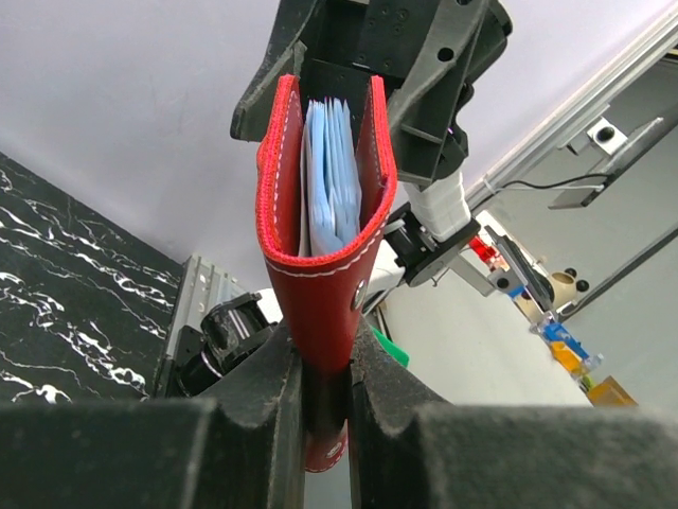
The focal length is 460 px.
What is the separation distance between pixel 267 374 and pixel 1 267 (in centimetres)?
55.3

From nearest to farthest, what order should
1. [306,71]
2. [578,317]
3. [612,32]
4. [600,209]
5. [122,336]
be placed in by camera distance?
[306,71]
[122,336]
[612,32]
[578,317]
[600,209]

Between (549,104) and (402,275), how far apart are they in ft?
1.388

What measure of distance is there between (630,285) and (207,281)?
9.193 feet

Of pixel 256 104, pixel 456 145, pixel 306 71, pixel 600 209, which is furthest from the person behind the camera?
pixel 600 209

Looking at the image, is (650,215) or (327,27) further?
(650,215)

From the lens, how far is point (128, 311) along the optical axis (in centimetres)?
60.4

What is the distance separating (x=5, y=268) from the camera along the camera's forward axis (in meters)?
0.505

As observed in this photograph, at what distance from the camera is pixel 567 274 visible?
289.0 centimetres

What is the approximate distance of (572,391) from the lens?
2.364 metres

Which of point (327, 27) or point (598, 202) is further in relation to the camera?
point (598, 202)

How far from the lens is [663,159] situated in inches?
118.58

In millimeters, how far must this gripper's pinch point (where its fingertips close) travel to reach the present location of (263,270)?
723

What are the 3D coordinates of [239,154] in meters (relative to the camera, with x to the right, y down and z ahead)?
(-0.157, -0.158, 0.723)

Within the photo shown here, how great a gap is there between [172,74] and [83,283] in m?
0.313

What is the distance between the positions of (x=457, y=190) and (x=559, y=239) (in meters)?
3.035

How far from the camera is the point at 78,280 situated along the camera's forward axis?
57.4 centimetres

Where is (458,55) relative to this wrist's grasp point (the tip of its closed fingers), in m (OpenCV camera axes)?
(0.062, -0.116, 0.075)

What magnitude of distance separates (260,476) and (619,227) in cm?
346.3

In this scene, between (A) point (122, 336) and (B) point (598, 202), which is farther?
(B) point (598, 202)

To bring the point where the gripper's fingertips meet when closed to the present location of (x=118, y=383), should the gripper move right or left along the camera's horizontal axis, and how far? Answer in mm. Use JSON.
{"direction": "left", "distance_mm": 246}

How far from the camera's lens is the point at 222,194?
2.481 ft

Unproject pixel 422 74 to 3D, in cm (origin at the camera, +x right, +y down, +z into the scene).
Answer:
(3.8, -8.3, 21.2)

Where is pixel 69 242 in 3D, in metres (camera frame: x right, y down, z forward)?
(-0.365, -0.016, 0.611)

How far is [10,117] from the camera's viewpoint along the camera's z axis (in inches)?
25.42

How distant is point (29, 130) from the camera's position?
0.658 m

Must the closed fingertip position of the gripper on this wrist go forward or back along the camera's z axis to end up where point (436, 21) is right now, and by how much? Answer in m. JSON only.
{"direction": "forward", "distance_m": 0.076}
